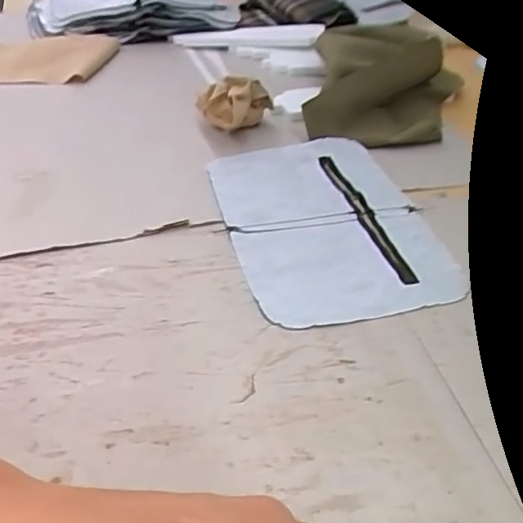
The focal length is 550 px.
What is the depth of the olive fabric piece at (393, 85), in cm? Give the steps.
Endpoints: (322, 85), (463, 85)
True span ≈ 12.8 cm
Span in pixels = 463 - 322 = 141 px
Distance = focal length · true span / span in pixels = 550 · 12.8 / 141 = 49.9 cm
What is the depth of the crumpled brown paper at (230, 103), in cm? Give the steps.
Endpoints: (196, 104), (273, 104)
True span ≈ 6.6 cm
Span in pixels = 273 - 196 = 77 px
Distance = focal length · true span / span in pixels = 550 · 6.6 / 77 = 47.1 cm
